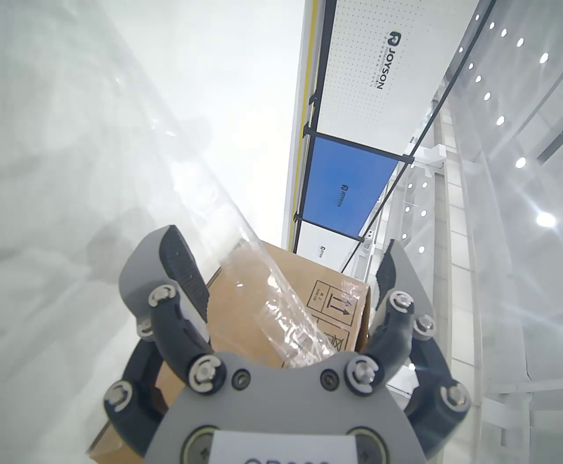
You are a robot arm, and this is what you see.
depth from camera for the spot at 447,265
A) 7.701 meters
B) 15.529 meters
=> A
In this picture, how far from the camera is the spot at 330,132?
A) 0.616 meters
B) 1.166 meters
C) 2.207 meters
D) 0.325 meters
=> C
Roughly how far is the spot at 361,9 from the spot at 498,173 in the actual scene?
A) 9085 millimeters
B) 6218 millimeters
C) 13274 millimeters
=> A
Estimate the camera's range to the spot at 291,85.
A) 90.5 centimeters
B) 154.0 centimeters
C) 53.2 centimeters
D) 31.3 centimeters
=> B
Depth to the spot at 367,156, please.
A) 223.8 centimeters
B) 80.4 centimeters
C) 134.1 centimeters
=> A
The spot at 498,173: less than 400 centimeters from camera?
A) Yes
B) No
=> B
